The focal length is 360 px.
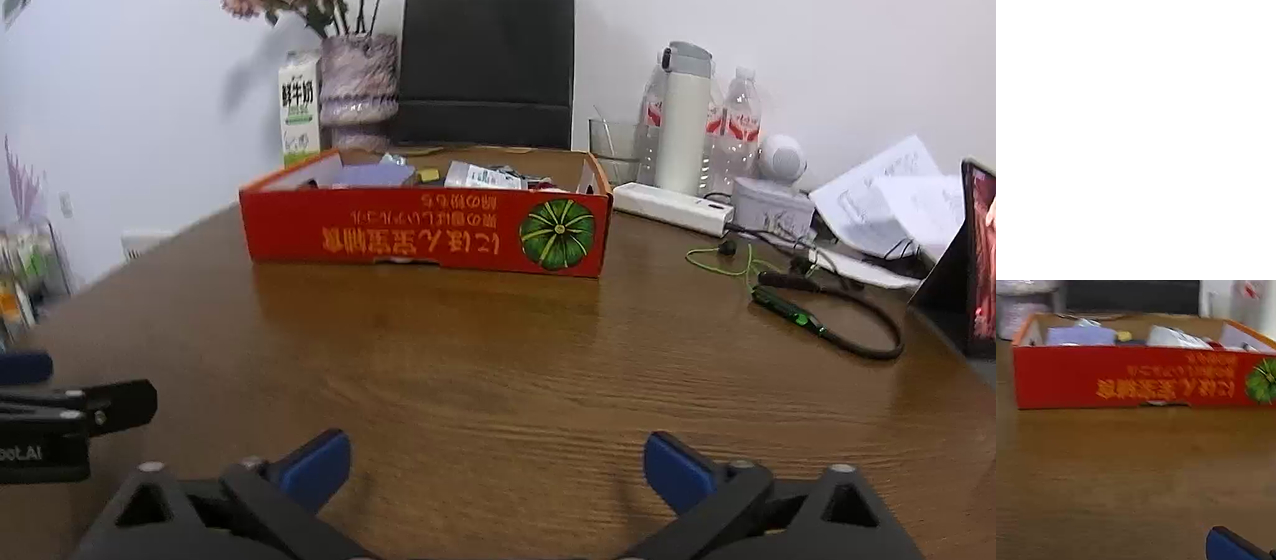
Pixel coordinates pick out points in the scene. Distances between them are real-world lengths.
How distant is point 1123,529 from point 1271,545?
0.319 ft

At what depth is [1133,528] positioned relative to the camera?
21.9 centimetres

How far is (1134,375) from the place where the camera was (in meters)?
0.369

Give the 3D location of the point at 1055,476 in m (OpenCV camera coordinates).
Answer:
(-0.061, 0.043, 0.266)

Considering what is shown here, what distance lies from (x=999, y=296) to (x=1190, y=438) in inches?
19.89

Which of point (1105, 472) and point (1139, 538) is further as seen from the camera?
point (1105, 472)

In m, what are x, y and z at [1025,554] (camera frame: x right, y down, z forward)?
(-0.063, 0.078, 0.190)

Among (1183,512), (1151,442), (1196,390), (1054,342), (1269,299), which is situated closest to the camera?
(1183,512)

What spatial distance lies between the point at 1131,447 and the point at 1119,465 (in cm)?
3.2

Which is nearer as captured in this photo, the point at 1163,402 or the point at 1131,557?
the point at 1131,557

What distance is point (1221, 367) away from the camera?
381 mm

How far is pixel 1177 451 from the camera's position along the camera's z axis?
1.024ft

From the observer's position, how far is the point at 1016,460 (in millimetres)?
281

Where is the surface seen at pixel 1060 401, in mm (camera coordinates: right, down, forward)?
(-78, -20, 370)

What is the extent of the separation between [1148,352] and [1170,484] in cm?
14.9

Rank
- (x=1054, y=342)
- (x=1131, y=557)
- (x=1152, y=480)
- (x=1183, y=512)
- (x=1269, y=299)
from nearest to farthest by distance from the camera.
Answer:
(x=1131, y=557) < (x=1183, y=512) < (x=1152, y=480) < (x=1054, y=342) < (x=1269, y=299)

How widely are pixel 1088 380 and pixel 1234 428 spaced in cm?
15.8

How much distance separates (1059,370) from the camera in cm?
35.3

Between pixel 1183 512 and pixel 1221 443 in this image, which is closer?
pixel 1183 512

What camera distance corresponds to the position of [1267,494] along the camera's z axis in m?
0.262

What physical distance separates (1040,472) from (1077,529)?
7.1 centimetres

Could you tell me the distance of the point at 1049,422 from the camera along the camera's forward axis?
347 mm

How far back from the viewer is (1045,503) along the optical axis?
236 mm
